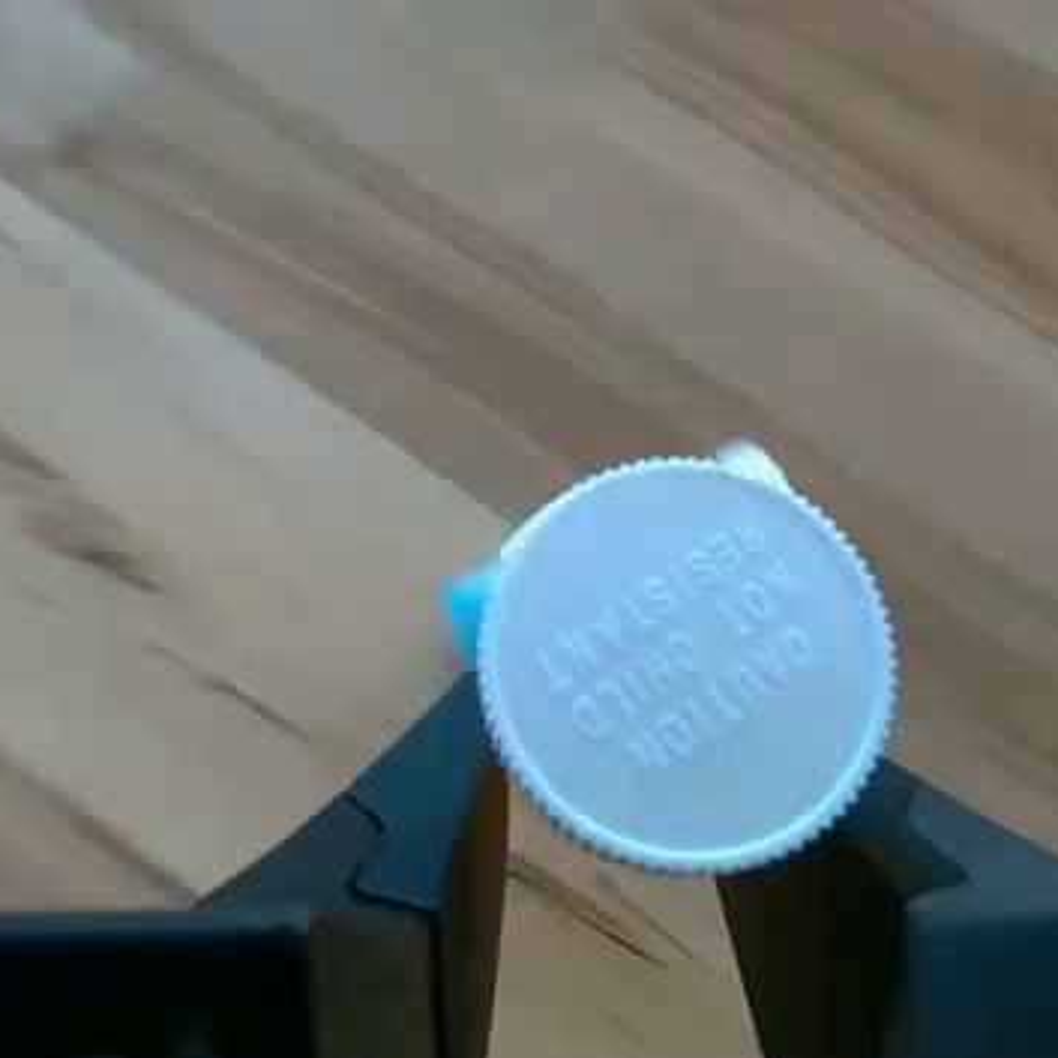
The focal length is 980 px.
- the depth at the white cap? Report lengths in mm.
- 68 millimeters.
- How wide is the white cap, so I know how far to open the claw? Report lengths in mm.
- 29 millimeters.
